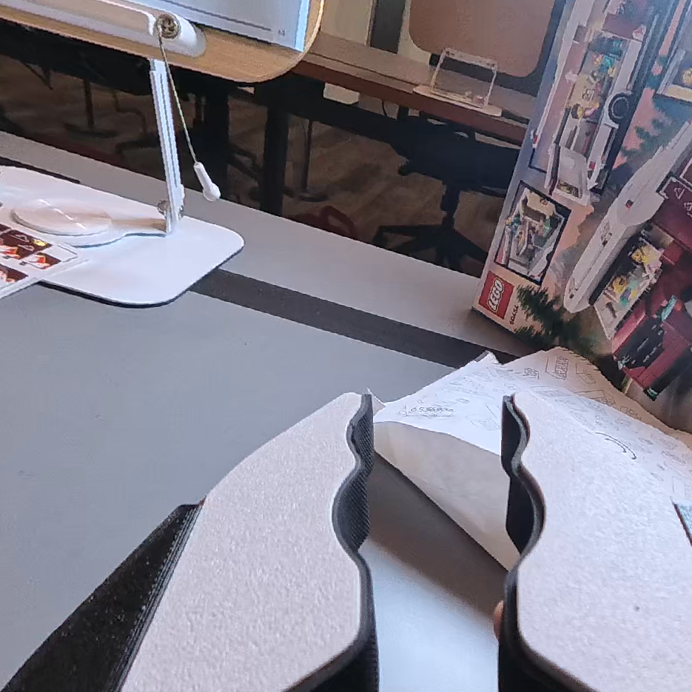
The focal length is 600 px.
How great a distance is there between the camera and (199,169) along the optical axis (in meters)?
0.414

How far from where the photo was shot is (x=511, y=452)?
0.120 metres

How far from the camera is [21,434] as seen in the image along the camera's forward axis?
1.001 ft

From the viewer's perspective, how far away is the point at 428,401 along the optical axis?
0.316 meters

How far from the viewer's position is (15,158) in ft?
2.098
